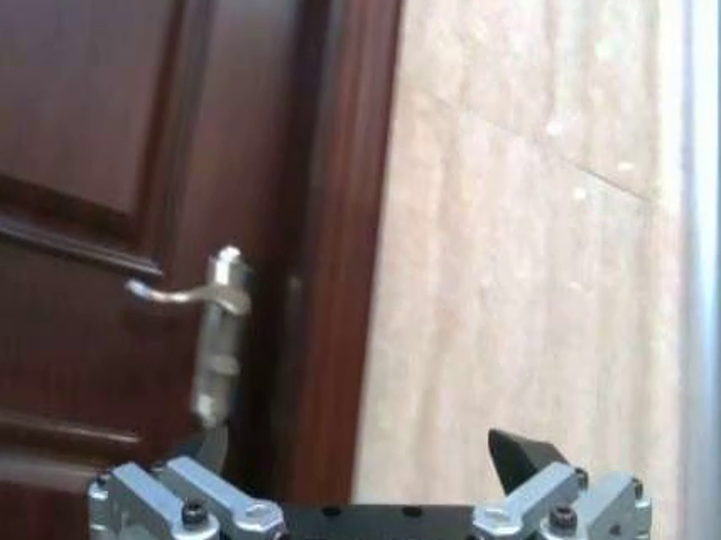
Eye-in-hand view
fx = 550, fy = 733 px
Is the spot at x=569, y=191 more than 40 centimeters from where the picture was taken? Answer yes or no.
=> yes
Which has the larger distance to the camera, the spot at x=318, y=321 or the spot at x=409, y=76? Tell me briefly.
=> The spot at x=409, y=76, by depth.
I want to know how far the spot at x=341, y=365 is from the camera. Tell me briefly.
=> Estimated at 54.2 centimeters.
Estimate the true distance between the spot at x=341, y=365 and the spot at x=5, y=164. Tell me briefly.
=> I get 36.6 centimeters.
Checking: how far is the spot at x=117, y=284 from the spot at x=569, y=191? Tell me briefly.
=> It's about 55.3 centimeters.
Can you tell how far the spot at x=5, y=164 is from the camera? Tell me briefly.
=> Maybe 52.2 centimeters.
